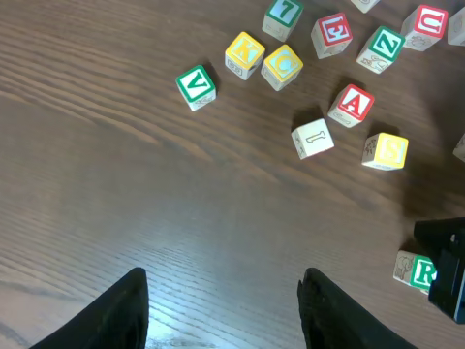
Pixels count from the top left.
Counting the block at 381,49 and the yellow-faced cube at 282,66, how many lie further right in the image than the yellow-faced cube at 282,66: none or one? One
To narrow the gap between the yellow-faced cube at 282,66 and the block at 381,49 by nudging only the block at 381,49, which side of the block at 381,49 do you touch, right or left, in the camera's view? Right
